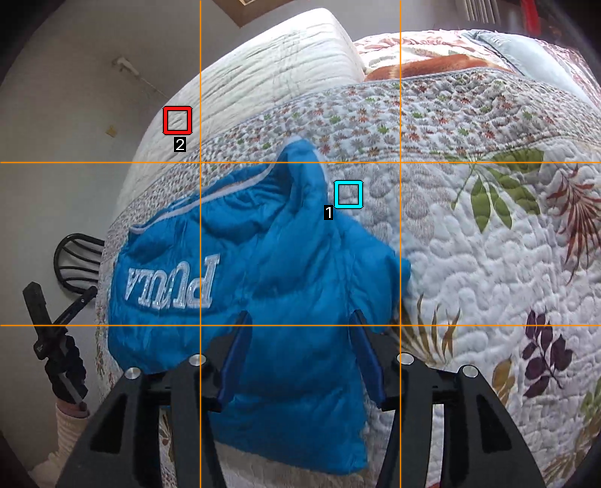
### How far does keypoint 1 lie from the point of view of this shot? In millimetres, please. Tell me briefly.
210 mm or so.

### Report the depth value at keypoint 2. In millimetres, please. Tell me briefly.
Roughly 579 mm.

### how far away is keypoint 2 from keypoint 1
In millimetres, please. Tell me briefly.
The distance is about 694 mm.

